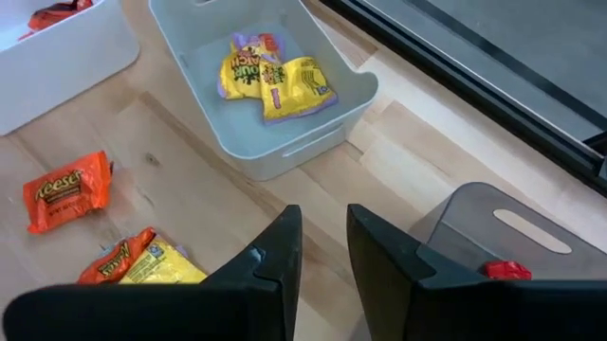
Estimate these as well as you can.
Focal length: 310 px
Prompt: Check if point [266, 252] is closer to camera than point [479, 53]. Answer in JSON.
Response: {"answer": true}

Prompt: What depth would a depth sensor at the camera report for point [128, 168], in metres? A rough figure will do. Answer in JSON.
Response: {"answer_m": 0.30}

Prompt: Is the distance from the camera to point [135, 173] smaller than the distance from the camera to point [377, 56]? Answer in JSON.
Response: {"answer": true}

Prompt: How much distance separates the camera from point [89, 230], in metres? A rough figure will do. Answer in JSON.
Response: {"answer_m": 0.28}

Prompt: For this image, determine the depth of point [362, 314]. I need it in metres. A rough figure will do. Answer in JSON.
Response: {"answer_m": 0.26}

